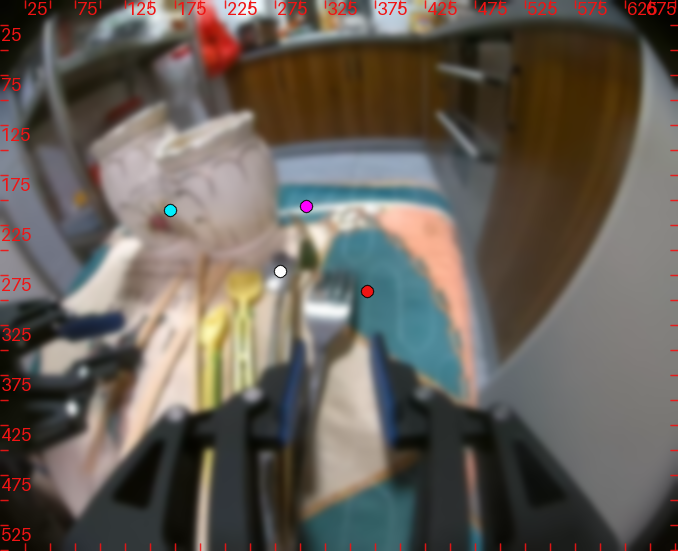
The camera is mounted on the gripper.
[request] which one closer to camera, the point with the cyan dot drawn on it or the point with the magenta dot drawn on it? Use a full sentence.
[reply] From the camera's viewpoint, the closer of the point with the cyan dot drawn on it and the point with the magenta dot drawn on it is the point with the cyan dot drawn on it.
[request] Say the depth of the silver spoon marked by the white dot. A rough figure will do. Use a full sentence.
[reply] The camera is separated from the silver spoon marked by the white dot by 7 in.
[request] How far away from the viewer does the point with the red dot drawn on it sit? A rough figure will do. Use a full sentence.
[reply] Relative to the camera, the point with the red dot drawn on it sits at a depth of 6 in.
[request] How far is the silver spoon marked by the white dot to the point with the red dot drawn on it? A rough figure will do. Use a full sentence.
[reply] The segment joining the silver spoon marked by the white dot and the point with the red dot drawn on it has a length of 2 in.
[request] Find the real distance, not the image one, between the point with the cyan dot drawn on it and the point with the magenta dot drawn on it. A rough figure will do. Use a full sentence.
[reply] The distance separating the point with the cyan dot drawn on it and the point with the magenta dot drawn on it is roughly 5 in.
